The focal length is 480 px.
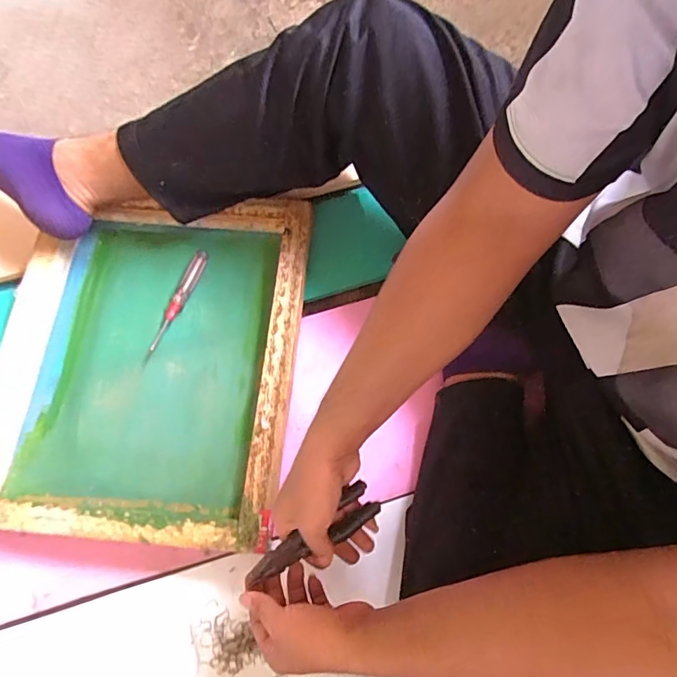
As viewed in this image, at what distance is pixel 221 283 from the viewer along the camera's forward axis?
0.685m

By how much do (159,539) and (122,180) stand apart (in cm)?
46.0

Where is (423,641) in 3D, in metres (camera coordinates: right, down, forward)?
(0.069, 0.246, 0.361)

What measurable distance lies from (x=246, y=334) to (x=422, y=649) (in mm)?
441

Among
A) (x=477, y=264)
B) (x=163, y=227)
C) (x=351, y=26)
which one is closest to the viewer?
(x=477, y=264)

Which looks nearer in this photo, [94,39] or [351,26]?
[351,26]

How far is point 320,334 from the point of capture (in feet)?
2.120

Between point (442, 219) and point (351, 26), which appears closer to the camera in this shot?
point (442, 219)

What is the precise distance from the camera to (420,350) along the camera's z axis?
408 mm

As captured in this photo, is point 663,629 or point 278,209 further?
point 278,209

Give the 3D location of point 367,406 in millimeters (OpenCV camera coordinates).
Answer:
(27, 62, 421)

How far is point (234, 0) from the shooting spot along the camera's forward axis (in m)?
0.882

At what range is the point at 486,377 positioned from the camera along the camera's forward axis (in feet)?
1.825

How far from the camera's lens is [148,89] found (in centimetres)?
83.3

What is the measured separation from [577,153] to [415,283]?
0.142 metres

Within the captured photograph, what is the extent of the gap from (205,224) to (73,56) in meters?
0.399

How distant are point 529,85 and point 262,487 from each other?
462mm

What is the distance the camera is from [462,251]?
1.228 feet

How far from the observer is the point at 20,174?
2.110ft

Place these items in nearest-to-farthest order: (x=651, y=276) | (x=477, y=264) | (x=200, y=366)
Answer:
(x=651, y=276) < (x=477, y=264) < (x=200, y=366)

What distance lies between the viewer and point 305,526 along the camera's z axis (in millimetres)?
441

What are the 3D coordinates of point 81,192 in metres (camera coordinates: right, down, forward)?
(-0.329, -0.183, 0.660)

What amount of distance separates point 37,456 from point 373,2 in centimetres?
64.5
